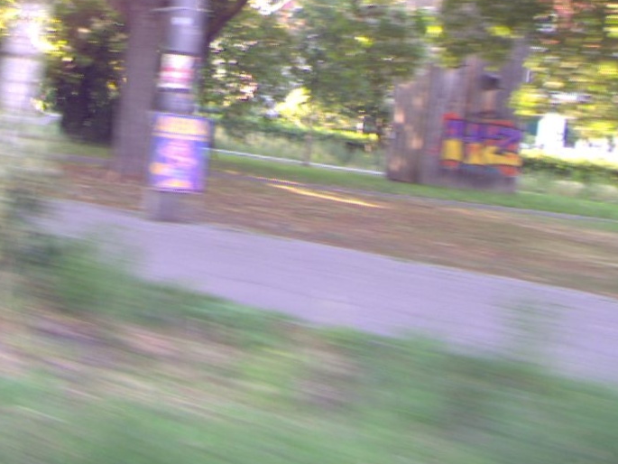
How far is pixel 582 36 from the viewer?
52.3 ft

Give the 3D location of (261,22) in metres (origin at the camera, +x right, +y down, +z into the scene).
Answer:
(-1.64, -6.84, 29.79)

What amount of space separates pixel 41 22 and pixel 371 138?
131 ft

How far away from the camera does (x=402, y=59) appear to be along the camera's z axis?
22929 mm

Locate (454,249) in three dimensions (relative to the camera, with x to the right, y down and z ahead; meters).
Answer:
(1.82, 0.19, 11.92)

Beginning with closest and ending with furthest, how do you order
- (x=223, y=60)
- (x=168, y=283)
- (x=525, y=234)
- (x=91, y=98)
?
(x=168, y=283) < (x=525, y=234) < (x=91, y=98) < (x=223, y=60)

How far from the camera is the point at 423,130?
90.2ft

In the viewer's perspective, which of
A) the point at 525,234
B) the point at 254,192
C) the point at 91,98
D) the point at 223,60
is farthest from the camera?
the point at 223,60

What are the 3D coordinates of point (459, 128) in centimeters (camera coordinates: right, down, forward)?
(444, -302, 2751)

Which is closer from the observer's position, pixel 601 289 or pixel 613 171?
pixel 601 289

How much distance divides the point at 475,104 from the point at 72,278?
23.6 m

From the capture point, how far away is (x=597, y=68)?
15251 millimetres

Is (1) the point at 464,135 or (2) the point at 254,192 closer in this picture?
(2) the point at 254,192

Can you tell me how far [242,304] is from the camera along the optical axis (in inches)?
261

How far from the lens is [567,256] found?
12.7 meters

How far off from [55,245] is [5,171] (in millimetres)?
1587

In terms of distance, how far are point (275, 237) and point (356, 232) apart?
2.03 metres

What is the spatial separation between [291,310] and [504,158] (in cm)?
2226

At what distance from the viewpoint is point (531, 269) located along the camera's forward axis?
35.5 feet

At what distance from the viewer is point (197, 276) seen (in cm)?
753

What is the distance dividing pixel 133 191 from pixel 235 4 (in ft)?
36.5

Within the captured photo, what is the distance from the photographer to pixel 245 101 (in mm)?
25451

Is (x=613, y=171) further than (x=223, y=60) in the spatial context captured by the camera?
Yes
